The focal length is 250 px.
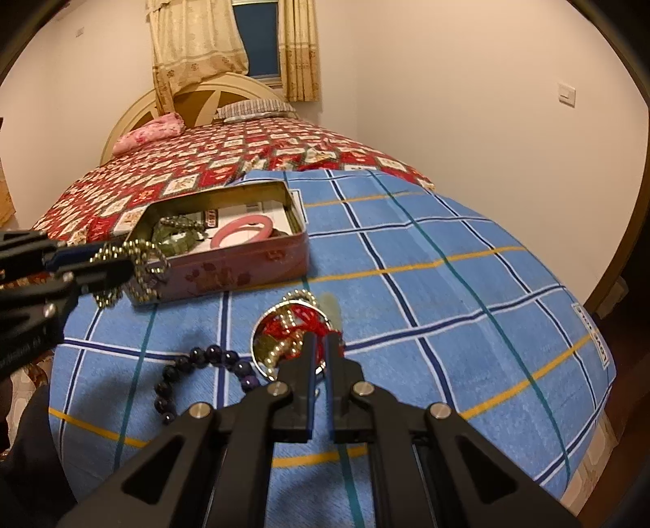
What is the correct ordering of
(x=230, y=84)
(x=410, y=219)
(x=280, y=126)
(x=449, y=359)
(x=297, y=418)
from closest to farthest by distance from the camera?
(x=297, y=418) → (x=449, y=359) → (x=410, y=219) → (x=280, y=126) → (x=230, y=84)

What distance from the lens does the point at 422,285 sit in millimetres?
224

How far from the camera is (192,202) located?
303 millimetres

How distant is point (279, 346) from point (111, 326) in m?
0.179

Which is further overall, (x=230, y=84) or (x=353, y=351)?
(x=230, y=84)

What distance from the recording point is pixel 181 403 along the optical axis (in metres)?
0.141

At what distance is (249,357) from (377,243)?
18.6 centimetres

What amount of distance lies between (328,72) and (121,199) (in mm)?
2243

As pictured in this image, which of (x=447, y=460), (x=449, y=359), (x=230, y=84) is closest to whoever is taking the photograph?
(x=447, y=460)

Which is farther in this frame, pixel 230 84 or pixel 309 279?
pixel 230 84

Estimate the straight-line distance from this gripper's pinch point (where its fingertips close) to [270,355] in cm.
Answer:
5.4

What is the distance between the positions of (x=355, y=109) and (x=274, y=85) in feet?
2.767

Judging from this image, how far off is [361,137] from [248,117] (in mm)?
1133

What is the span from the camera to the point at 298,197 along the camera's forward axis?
0.369 metres

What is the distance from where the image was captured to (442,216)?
312 millimetres

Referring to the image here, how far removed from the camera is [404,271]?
0.789 ft

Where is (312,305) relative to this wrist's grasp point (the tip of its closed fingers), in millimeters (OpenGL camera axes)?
(-5, 13, -78)

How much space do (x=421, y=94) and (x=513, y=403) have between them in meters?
1.754

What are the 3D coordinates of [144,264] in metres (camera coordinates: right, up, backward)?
(-0.117, 0.009, -0.140)

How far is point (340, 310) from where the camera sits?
0.207m

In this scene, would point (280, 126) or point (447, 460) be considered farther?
point (280, 126)

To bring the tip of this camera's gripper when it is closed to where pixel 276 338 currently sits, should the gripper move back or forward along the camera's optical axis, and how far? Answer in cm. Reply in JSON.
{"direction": "forward", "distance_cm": 4.7}

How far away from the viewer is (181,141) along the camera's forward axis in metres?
1.178

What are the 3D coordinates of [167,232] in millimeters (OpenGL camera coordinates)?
(-194, 58, -279)

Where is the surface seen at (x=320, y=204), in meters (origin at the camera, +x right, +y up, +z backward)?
(0.005, 0.107, -0.354)

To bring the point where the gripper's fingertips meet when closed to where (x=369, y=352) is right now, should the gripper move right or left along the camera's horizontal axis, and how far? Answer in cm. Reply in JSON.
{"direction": "right", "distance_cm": 3.8}

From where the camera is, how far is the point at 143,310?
0.205 meters
